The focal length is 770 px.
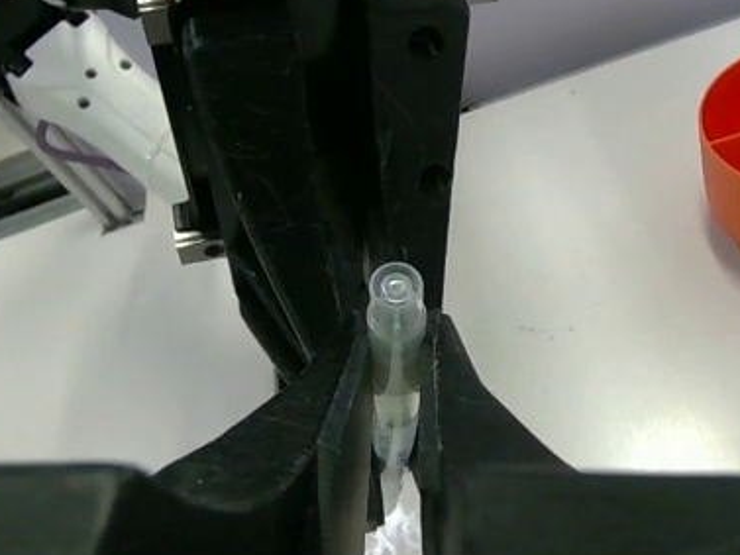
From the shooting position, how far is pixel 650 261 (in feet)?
1.822

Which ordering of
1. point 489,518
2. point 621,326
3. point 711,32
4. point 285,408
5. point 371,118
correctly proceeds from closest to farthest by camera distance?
point 489,518 → point 285,408 → point 371,118 → point 621,326 → point 711,32

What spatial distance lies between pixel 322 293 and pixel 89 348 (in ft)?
1.962

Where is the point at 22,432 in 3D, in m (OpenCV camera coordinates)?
(-0.294, 0.131, 0.685)

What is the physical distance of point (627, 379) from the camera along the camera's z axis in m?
0.509

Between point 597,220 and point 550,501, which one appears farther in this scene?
point 597,220

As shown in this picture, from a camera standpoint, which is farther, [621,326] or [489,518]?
[621,326]

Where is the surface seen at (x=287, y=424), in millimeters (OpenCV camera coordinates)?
(-9, 17, 92)

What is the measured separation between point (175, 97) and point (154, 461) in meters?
0.481

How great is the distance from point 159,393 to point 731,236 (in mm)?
467

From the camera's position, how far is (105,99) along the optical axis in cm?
47.4

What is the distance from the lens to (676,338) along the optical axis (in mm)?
513

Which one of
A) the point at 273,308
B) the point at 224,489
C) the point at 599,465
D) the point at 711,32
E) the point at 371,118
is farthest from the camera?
the point at 711,32

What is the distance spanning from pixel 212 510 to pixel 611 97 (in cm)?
69.0

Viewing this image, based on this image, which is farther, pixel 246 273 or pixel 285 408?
pixel 246 273

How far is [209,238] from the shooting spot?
221 mm

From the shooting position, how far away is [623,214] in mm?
591

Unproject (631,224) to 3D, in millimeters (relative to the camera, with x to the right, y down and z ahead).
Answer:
(202, -41, 581)

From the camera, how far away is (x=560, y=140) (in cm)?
66.4

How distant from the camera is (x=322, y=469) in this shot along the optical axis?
77 millimetres

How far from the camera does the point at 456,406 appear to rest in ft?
0.314

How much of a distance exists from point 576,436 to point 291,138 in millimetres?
392

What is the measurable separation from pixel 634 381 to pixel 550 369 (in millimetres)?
58
